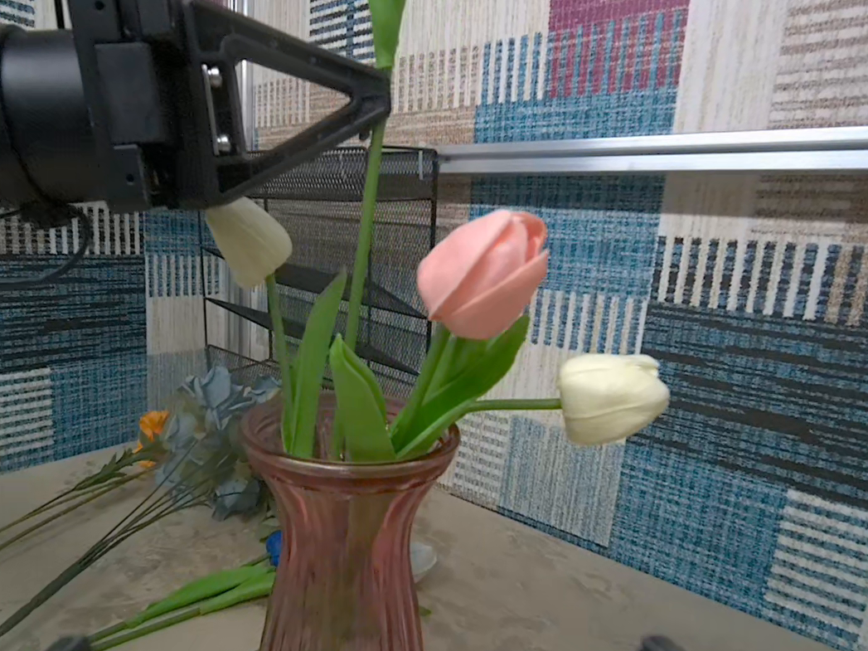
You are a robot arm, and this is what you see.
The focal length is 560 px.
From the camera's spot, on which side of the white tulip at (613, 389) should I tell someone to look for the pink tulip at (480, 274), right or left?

Left

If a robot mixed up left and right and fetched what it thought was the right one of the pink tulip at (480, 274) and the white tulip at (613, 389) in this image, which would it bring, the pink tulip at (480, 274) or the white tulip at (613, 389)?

The pink tulip

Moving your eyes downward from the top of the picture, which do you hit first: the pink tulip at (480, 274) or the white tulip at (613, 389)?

The pink tulip

